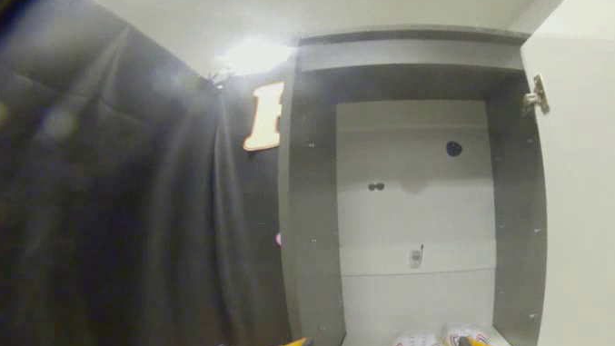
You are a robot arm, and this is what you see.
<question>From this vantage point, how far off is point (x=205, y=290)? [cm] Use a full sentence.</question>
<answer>Along the camera's viewing axis, point (x=205, y=290) is 82.8 cm out.</answer>
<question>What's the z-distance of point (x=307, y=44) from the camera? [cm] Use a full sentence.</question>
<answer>Point (x=307, y=44) is at a depth of 42.2 cm.</answer>
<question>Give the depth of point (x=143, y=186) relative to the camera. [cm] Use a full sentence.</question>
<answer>The distance from the camera to point (x=143, y=186) is 72.1 cm.</answer>
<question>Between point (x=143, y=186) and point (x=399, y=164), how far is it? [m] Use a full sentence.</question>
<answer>As the crow flies, point (x=399, y=164) to point (x=143, y=186) is 0.657 m.</answer>
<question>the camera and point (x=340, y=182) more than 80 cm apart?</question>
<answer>no</answer>
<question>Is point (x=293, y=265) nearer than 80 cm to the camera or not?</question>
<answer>yes</answer>
